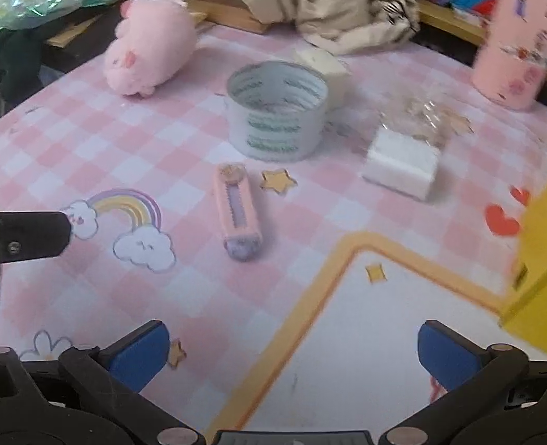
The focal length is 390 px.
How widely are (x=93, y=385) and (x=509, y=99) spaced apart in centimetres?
46.1

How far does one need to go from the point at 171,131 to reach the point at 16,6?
27.1 cm

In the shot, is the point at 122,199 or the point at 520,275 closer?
the point at 520,275

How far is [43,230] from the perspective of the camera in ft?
0.435

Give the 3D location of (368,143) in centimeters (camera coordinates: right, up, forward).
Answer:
(7.9, 6.6, 31.6)

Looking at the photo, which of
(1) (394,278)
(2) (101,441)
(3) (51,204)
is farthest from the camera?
(3) (51,204)

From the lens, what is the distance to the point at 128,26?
12.69 inches

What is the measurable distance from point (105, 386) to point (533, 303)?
215 mm

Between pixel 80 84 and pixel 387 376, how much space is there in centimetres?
39.7

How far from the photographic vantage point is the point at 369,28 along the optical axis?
415 mm

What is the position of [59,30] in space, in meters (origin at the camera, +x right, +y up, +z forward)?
(-0.299, 0.267, 0.436)

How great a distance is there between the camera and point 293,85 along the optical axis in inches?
12.74

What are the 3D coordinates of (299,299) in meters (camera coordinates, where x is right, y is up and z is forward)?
(0.015, -0.045, 0.223)

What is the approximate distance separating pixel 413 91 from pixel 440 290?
0.775ft

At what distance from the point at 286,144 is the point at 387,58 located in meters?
0.231

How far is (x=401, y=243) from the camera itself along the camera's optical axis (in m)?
0.252

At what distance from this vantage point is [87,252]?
23.7cm

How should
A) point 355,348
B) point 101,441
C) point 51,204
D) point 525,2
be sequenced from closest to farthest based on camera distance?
1. point 101,441
2. point 355,348
3. point 51,204
4. point 525,2

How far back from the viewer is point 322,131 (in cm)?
29.7

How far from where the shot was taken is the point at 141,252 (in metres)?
0.239

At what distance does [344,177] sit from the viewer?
288 millimetres

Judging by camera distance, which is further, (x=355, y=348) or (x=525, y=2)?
(x=525, y=2)
